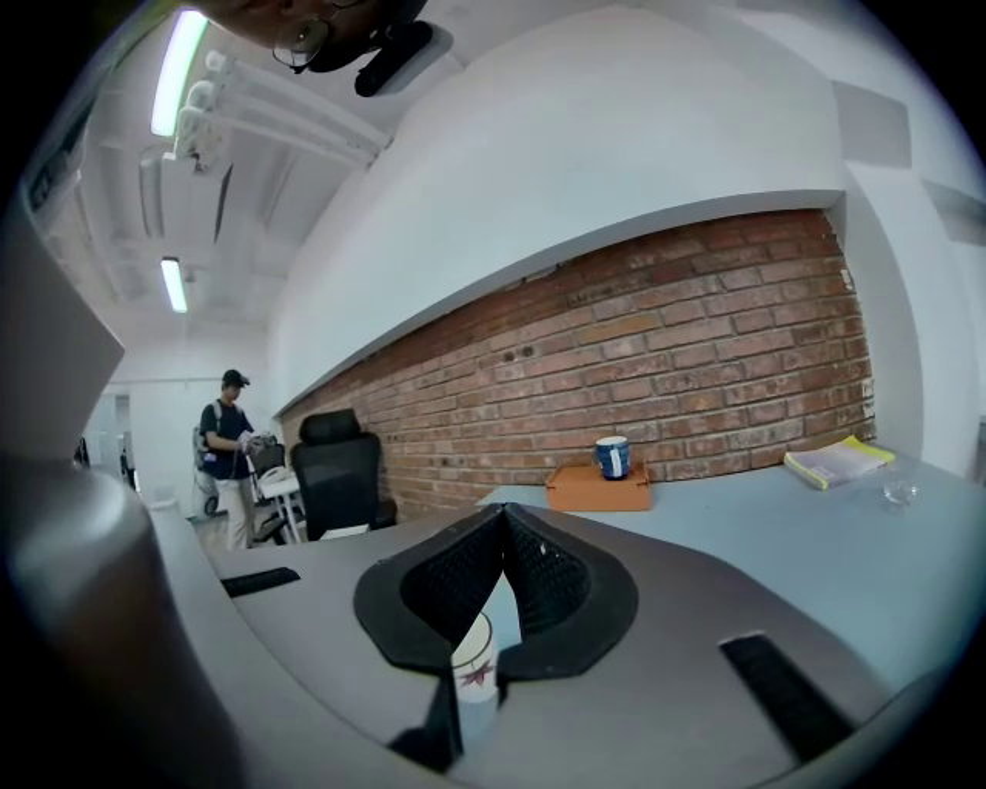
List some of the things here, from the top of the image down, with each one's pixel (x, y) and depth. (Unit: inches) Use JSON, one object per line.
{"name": "blue mug", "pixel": [612, 452], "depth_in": 18.6}
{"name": "black office chair", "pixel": [336, 464], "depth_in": 42.9}
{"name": "orange box", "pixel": [583, 487], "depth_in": 19.7}

